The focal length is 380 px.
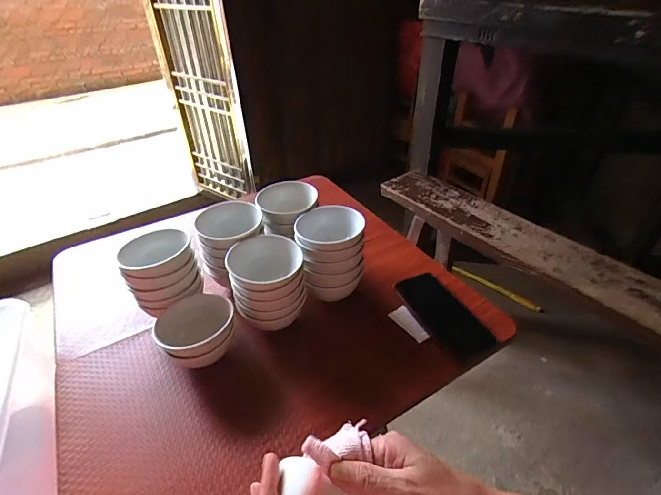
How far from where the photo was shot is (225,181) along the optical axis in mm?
1579

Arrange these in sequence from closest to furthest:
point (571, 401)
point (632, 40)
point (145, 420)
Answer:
point (145, 420), point (632, 40), point (571, 401)

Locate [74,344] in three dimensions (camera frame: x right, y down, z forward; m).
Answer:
(-0.367, 0.139, 0.540)

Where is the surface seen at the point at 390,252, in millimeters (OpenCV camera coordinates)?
(107, 10, 672)

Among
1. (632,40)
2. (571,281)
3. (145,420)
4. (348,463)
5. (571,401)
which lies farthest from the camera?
(571,401)

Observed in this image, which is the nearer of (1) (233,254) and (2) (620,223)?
(1) (233,254)

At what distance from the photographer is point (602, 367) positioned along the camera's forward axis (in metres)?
1.094

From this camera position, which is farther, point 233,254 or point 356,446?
point 233,254

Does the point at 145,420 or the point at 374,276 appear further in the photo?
the point at 374,276

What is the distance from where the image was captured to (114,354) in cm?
52.5

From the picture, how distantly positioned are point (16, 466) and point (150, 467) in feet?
0.644

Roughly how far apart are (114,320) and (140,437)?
8.03 inches

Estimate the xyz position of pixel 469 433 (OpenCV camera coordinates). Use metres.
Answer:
(0.353, 0.471, 0.954)

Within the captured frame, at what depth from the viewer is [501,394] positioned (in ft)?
3.399

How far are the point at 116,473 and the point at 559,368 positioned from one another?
1.153 m

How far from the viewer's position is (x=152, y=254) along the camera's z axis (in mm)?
517

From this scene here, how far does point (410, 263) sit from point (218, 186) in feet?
3.885

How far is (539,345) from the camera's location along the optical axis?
1166 mm

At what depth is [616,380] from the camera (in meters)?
1.060

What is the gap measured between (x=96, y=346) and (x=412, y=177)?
75.4cm

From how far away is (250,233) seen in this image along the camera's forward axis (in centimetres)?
52.8

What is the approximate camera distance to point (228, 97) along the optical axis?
129.8 cm

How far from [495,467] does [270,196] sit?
33.21 inches
